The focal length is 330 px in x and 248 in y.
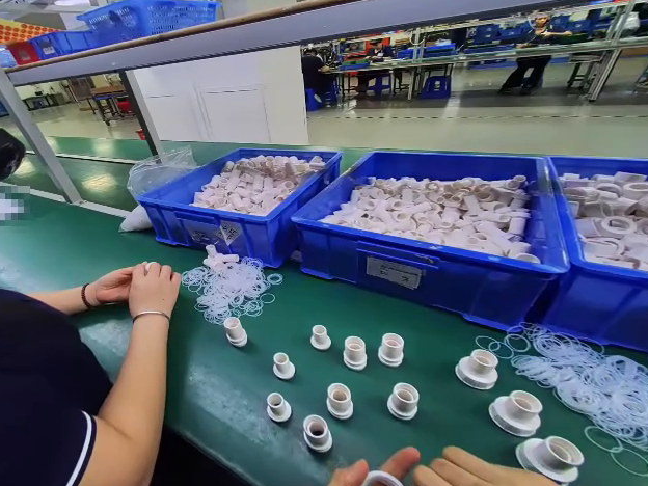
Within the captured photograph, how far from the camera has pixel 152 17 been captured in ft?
1.68

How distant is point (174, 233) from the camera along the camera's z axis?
718 mm

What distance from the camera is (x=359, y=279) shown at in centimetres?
64.7

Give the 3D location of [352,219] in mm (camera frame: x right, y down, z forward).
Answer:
(51, -63, 679)

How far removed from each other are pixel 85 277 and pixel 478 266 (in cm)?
78.3

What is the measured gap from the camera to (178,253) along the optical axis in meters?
0.80

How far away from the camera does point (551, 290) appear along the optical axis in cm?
56.1

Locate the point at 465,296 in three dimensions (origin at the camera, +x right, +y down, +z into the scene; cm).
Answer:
(19.5, 9.6, 57.3)

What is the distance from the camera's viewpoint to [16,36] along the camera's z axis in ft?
1.79

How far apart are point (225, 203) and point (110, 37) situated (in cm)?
59.2

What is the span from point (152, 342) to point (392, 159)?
0.80 meters

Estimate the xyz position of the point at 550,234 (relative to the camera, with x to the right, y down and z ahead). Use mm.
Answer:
(307, -24, 562)

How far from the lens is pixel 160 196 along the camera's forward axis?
2.323 feet

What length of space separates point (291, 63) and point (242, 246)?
2.19 meters

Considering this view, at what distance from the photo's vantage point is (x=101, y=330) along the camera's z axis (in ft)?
1.88

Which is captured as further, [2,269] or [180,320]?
[2,269]

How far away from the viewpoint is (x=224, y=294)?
2.037ft

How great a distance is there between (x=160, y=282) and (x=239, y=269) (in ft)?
0.57

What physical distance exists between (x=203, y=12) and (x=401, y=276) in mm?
874
